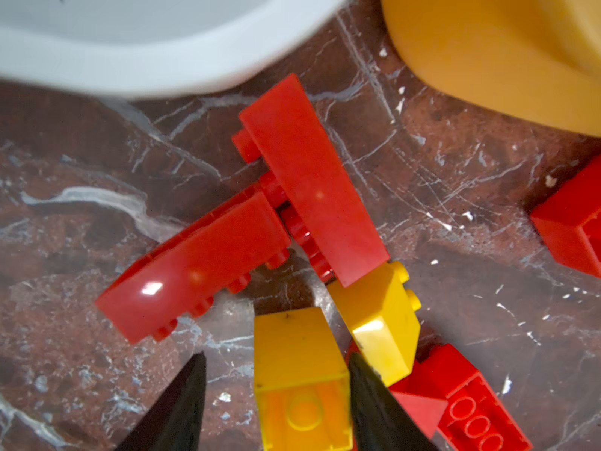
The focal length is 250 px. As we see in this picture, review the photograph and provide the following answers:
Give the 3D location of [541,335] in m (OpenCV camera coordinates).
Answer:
(0.137, 0.058, 0.160)

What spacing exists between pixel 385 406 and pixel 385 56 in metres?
0.11

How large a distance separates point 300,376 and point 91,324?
98 mm

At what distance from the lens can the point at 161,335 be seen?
8.4 centimetres

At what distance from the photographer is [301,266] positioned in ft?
0.39

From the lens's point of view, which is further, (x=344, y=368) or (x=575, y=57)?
(x=344, y=368)

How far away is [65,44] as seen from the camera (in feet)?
0.10

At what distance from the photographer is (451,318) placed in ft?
0.47

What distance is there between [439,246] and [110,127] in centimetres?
15.3

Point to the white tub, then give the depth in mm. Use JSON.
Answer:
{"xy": [150, 70], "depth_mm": 34}

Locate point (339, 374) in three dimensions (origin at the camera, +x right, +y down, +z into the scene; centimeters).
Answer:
(1.2, 4.6, 8.6)

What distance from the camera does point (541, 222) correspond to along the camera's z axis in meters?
0.13

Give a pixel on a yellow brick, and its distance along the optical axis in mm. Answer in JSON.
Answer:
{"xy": [300, 367], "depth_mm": 90}

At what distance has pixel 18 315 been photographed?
0.10 m

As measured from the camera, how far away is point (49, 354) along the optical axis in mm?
106

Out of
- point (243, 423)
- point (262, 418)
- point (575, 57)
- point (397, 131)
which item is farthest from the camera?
point (243, 423)

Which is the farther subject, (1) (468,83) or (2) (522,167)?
(2) (522,167)

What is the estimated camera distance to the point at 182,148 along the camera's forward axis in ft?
0.32

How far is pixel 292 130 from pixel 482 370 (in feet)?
0.56
